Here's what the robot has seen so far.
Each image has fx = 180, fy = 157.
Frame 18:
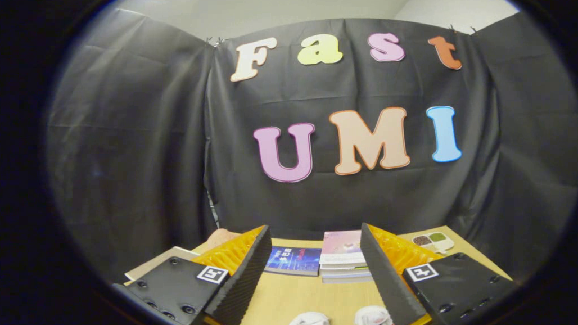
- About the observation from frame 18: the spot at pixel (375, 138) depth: 0.77 m
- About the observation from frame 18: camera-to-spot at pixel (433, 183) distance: 0.70 m
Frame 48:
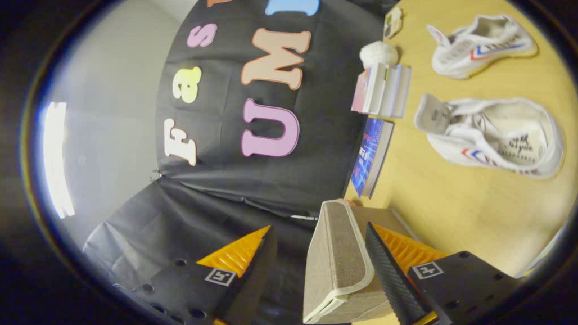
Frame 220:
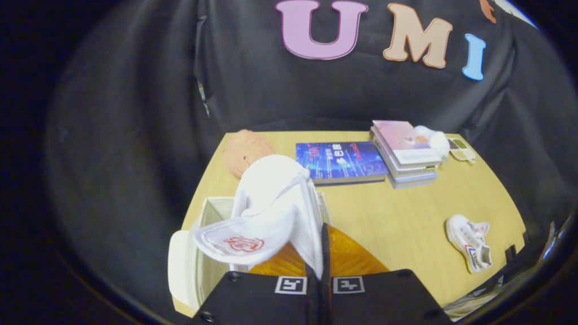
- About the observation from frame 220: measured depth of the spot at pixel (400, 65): 0.55 m
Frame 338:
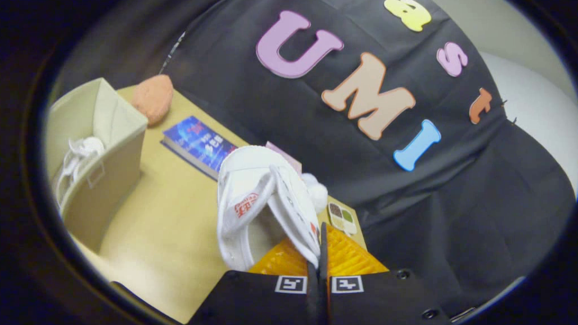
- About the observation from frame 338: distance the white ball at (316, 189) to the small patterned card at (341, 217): 0.25 m
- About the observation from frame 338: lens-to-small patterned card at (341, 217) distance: 0.72 m
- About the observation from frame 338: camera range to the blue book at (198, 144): 0.49 m
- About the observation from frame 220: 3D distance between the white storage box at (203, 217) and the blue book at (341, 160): 0.40 m
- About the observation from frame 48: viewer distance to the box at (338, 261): 0.20 m
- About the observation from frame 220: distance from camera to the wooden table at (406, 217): 0.39 m
